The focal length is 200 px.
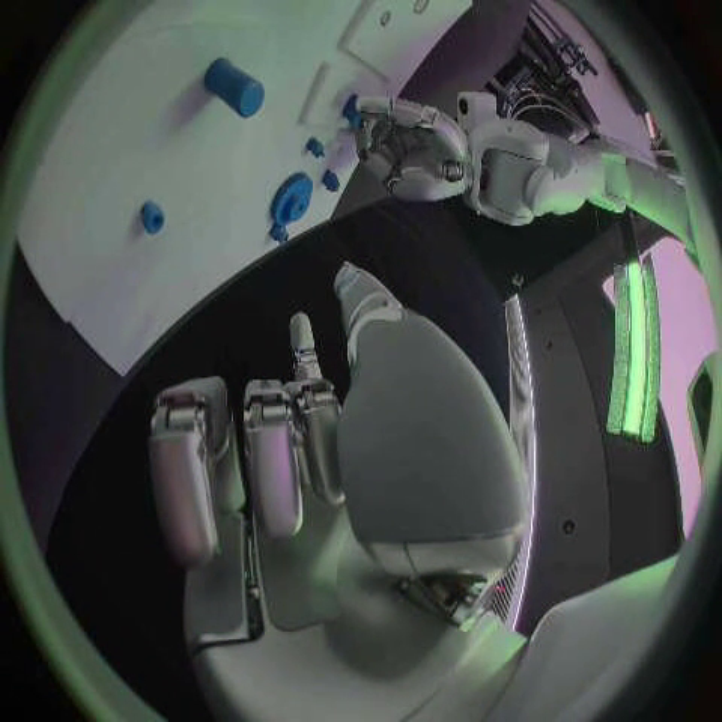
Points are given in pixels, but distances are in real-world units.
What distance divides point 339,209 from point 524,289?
8.765 ft

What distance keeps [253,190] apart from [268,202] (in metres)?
0.035

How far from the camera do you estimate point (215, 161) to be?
98 millimetres

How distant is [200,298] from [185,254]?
0.234ft

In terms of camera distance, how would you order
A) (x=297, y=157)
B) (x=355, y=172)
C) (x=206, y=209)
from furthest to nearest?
(x=355, y=172)
(x=297, y=157)
(x=206, y=209)

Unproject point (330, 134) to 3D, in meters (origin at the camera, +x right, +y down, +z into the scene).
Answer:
(-0.030, -0.209, 0.177)

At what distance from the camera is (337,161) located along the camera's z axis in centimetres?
23.5

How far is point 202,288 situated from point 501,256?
278.2 centimetres

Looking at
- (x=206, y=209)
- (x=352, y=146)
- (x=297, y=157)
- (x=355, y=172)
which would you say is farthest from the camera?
(x=355, y=172)

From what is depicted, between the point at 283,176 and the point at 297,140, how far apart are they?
3.7 cm

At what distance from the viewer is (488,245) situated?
198.3cm

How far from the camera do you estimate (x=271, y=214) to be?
0.679 feet

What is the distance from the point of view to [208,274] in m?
0.182

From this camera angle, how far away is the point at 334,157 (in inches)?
8.70

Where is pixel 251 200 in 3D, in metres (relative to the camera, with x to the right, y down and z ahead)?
(-0.107, -0.131, 0.167)

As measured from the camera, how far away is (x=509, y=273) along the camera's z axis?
197.6 cm

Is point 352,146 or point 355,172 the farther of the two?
point 355,172

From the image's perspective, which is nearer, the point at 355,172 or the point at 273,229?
the point at 273,229

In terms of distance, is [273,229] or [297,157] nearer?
[297,157]

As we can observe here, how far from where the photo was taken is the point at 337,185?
0.244 metres

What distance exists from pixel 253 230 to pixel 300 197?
0.064 m

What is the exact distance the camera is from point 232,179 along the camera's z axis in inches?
4.95

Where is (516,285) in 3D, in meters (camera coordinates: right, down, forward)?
(1.980, -0.751, 1.977)
